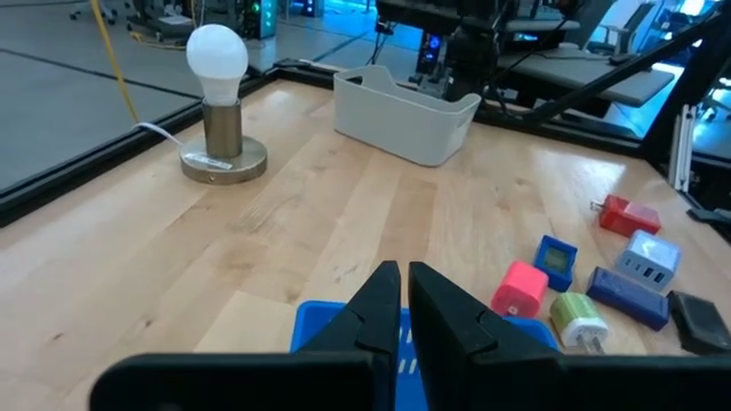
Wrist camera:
Q: If this photo were printed on thin paper and viewed from the back against a light, which side would the red adapter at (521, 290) be on, left or right?
A: Left.
Q: If the camera swivels sideways, in which direction, left or right, is the dark blue block at (612, 290) lost before it is ever centred?
A: Left.
